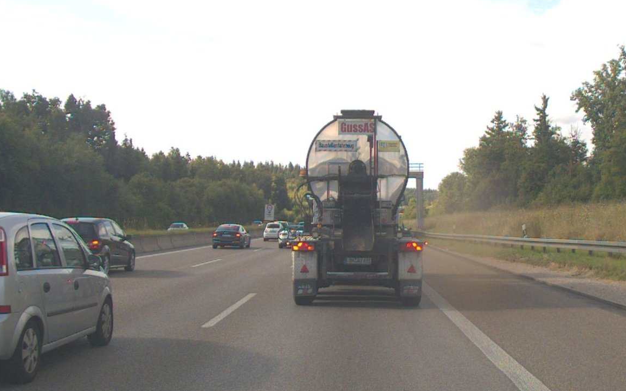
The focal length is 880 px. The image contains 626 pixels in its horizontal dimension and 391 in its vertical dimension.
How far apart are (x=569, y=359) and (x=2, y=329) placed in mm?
5992

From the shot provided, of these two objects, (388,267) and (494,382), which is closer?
(494,382)

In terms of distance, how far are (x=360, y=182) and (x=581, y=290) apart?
257 inches

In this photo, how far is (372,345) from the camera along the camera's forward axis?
35.9 ft

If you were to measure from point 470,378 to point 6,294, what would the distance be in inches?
174

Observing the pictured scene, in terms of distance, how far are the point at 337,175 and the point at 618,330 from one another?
6168 millimetres

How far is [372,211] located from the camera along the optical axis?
1639cm

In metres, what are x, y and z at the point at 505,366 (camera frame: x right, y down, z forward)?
(2.10, 1.78, 9.38)

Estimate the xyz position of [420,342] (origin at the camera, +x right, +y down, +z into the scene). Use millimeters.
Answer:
(1405, 1834, 11333)

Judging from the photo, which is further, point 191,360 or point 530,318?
point 530,318

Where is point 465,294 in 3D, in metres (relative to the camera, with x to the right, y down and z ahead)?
(3.33, 2.05, 18.85)

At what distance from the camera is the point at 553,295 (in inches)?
730

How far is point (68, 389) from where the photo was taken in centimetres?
824

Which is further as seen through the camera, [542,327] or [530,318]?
[530,318]

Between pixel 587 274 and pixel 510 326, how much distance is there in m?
13.8

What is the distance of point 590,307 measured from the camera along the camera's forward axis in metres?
15.9

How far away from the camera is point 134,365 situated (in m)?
9.48

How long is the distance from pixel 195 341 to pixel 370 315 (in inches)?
176

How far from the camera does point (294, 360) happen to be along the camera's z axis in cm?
985

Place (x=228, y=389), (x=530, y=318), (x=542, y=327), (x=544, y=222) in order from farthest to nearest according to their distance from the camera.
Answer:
(x=544, y=222), (x=530, y=318), (x=542, y=327), (x=228, y=389)

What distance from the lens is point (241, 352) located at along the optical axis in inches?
415

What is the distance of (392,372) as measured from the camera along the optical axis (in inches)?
352

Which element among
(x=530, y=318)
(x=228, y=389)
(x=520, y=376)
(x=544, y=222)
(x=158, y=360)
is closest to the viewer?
(x=228, y=389)
